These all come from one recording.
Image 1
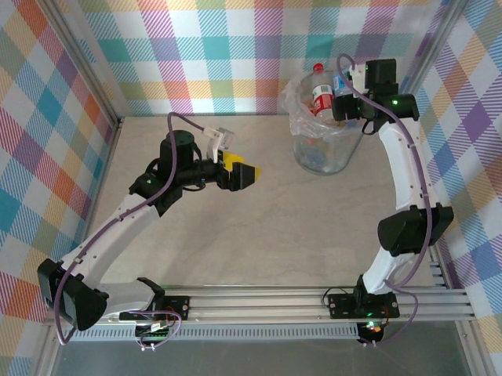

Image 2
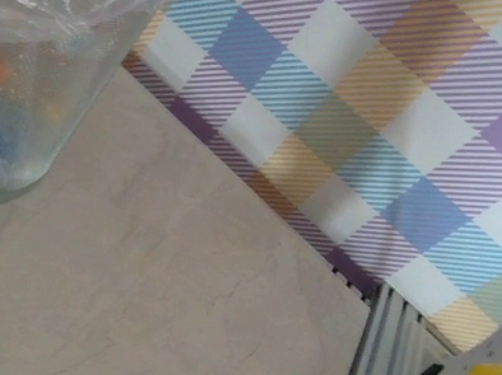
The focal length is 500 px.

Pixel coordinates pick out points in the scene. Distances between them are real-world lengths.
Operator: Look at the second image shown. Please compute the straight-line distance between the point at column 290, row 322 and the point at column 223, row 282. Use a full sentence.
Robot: The vector from the point at column 290, row 322 to the point at column 223, row 282 has a length of 3.8 in.
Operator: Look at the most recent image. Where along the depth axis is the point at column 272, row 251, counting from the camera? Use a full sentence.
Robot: The z-distance from the camera to the point at column 272, row 251 is 26.4 in.
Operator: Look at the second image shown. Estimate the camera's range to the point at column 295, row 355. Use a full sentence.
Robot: The point at column 295, row 355 appears at a camera distance of 22.6 in.
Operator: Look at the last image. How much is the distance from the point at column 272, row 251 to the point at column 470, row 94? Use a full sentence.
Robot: The direct distance between the point at column 272, row 251 and the point at column 470, row 94 works out to 12.5 in.
